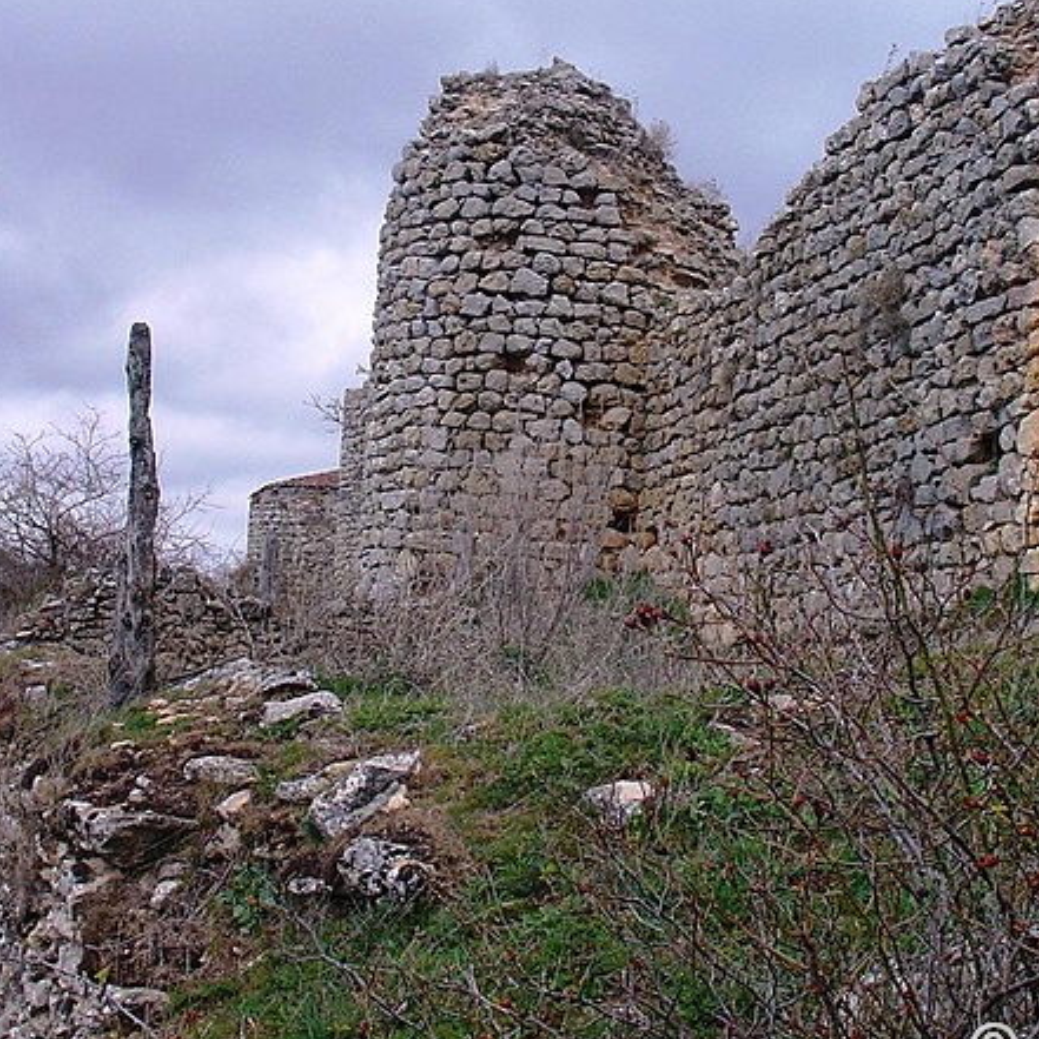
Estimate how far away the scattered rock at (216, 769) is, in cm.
555.9
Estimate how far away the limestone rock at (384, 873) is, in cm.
453.9
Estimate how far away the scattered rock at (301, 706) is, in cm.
613.7
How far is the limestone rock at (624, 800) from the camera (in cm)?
442.2
